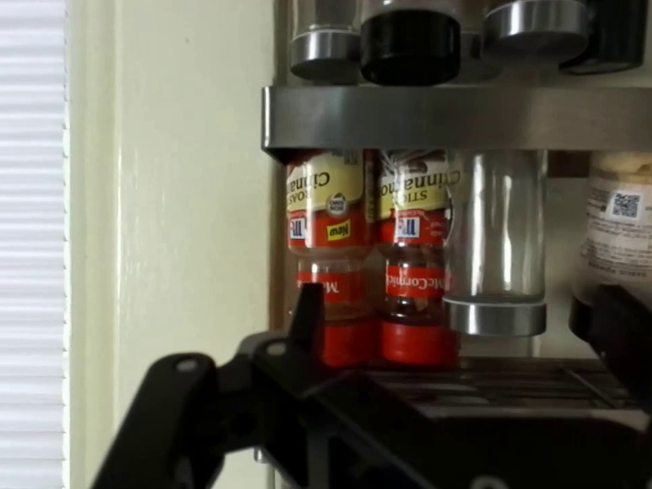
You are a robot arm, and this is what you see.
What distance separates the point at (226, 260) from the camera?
10.6in
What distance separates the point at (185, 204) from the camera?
10.7in
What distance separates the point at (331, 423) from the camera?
3.5in
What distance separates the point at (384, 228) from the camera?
9.5in
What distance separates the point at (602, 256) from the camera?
8.8in
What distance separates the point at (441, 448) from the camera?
3.0in
